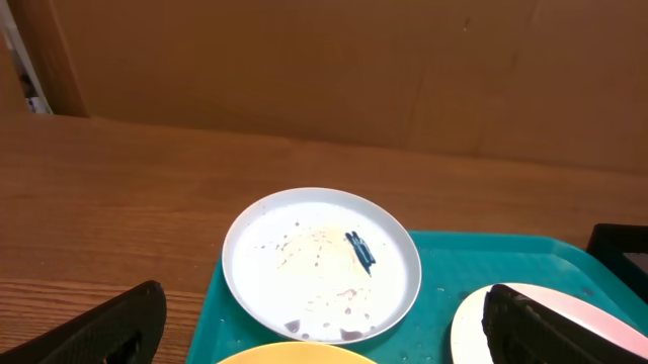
Keeping the gripper fixed, to line up with it the white plate near (300, 282) would have to be pushed in this view to the right.
If the robot picked up the white plate near (300, 282), it would carry it to the wet tray near (469, 261) by moving it to the right in the frame.
